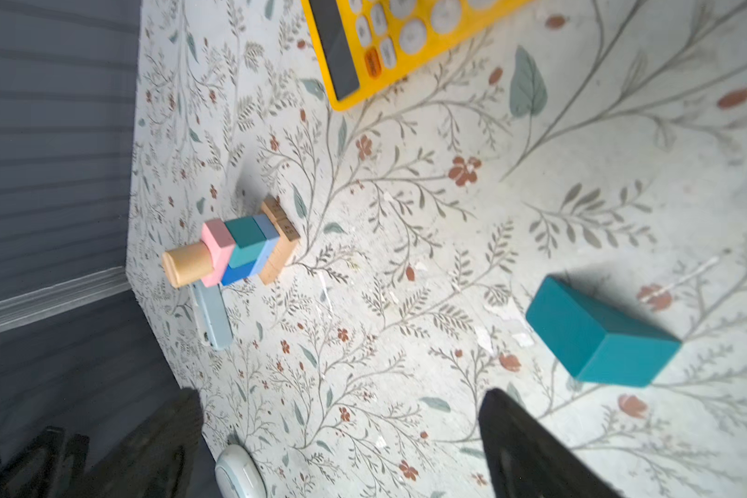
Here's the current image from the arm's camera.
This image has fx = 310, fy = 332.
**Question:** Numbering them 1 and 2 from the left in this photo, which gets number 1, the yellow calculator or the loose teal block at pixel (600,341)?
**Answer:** the yellow calculator

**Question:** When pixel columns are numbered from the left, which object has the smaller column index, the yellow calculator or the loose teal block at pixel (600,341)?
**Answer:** the yellow calculator

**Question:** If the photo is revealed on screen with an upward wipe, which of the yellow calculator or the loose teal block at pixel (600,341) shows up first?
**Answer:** the loose teal block

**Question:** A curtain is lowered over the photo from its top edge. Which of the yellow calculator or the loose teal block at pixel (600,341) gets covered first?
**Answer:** the yellow calculator

